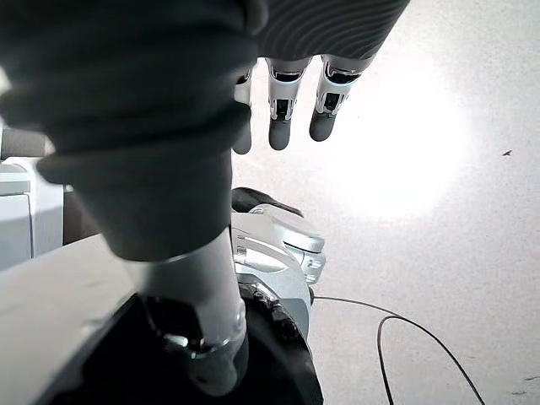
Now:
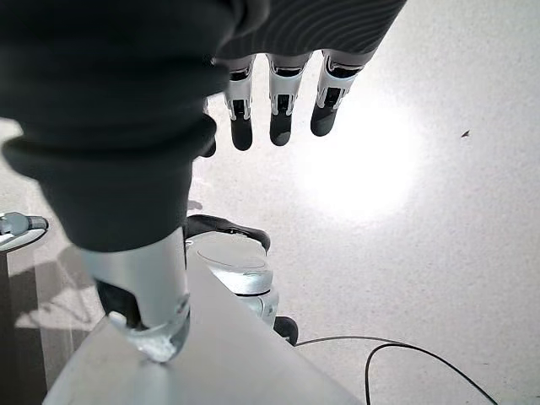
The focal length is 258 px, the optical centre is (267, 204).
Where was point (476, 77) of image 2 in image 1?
[532, 99]
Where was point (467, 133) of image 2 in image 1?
[508, 153]
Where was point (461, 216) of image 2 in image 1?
[484, 228]
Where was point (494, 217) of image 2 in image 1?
[514, 234]
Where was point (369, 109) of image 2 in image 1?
[420, 114]
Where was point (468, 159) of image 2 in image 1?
[504, 177]
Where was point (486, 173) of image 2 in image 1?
[517, 193]
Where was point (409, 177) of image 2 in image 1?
[444, 184]
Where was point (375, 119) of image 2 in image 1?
[424, 124]
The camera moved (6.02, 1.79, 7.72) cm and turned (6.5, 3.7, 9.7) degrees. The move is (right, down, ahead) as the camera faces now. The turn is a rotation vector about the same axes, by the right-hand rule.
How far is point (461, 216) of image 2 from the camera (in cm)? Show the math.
In image 1: (484, 228)
Lens distortion: small
Without the rotation = (484, 228) rotated by (-6.5, -3.7, -9.7) degrees = (462, 222)
Shift in y = 222 − 216 = 6 px, too small to triangulate
Estimated depth ≈ 58.6 cm
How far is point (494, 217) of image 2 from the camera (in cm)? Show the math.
In image 1: (514, 234)
Lens distortion: small
Without the rotation = (514, 234) rotated by (-6.5, -3.7, -9.7) degrees = (490, 222)
Shift in y = 222 − 217 = 5 px, too small to triangulate
Estimated depth ≈ 58.2 cm
